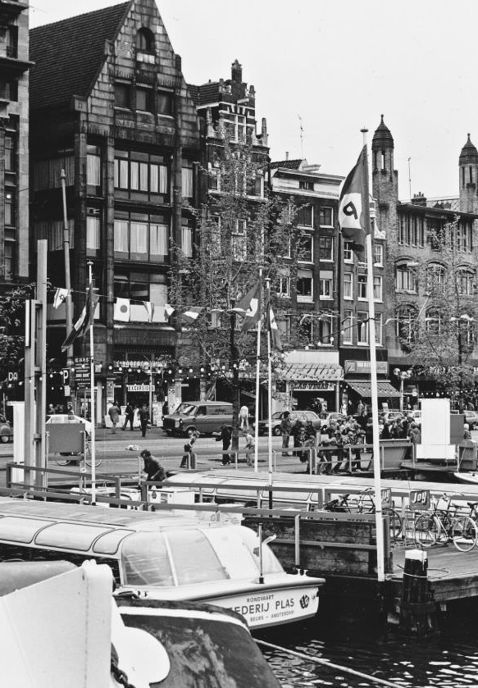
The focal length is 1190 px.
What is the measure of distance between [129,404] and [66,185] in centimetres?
1330

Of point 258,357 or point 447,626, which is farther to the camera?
point 258,357

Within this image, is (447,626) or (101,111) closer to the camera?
(447,626)

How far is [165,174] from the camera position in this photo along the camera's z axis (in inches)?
2855

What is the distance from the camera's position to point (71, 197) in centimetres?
6861

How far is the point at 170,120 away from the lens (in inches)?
2852

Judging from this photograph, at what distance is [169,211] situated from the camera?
237ft

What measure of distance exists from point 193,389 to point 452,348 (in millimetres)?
16981

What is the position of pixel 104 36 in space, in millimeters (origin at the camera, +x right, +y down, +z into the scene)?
(-8221, -18797, 72571)

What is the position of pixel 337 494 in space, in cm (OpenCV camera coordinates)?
(206, 314, 2486)

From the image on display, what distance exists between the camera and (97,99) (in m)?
69.0

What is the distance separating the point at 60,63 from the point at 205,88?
9973 mm

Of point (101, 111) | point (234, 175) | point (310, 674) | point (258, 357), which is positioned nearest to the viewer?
point (310, 674)

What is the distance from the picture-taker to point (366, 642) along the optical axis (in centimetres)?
1904

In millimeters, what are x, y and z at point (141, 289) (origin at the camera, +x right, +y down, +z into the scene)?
(-5867, -3254, 71360)

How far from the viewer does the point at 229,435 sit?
49585 mm

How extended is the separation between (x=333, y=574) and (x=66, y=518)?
15.3ft

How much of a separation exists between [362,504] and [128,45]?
5115cm

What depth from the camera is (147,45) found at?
72.1 meters

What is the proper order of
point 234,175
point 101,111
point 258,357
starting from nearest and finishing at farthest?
point 258,357
point 234,175
point 101,111

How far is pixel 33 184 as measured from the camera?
7147 cm

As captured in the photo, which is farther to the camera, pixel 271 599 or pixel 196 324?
pixel 196 324

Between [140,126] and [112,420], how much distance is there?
62.1 ft
